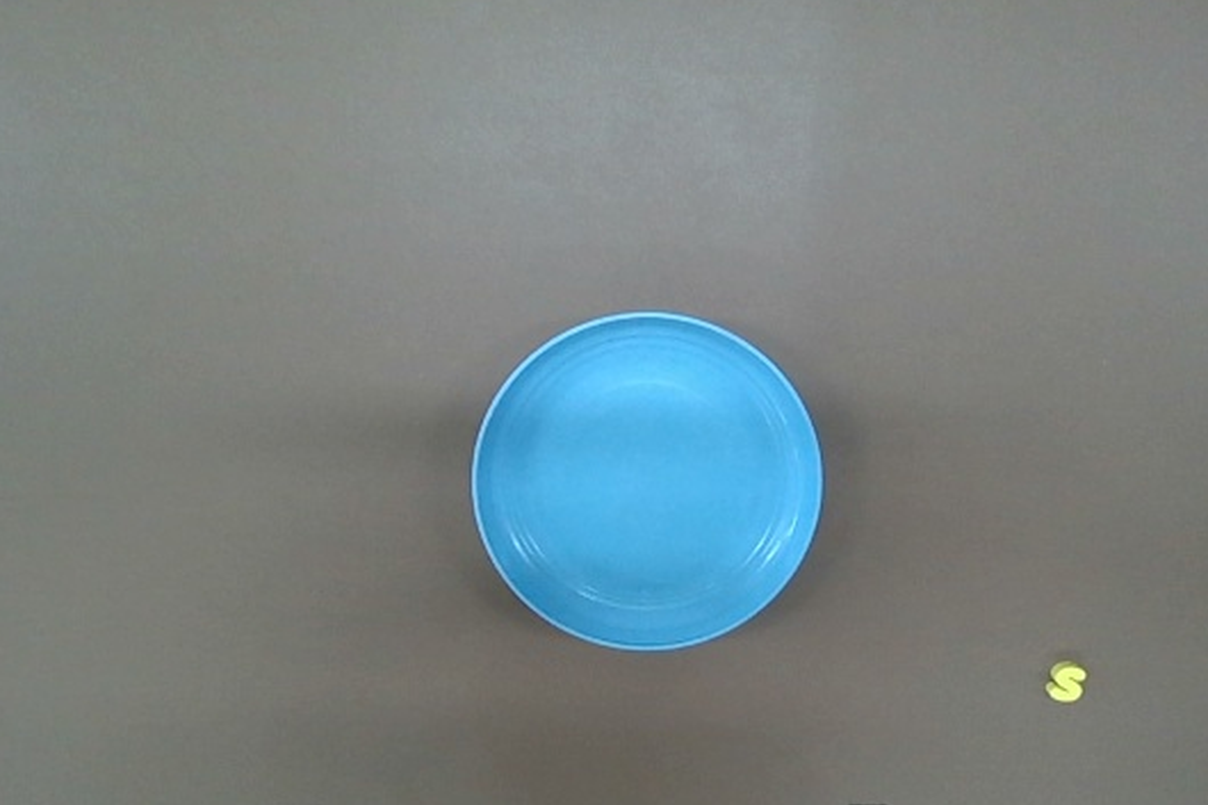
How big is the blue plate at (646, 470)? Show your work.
Physical size ≈ 19.6 cm
Edges: (472, 481), (821, 481)
Size in pixels = 821 − 472 = 349 px
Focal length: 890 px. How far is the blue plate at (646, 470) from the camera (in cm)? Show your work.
Distance = focal length × physical size ÷ size in pixels = 890 × 19.6 ÷ 349 = 50.0 cm
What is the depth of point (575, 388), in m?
0.501
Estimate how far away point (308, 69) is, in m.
0.462
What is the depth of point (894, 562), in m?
0.538
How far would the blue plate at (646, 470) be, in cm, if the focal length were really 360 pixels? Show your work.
Distance = focal length × physical size ÷ size in pixels = 360 × 19.6 ÷ 349 = 20.2 cm
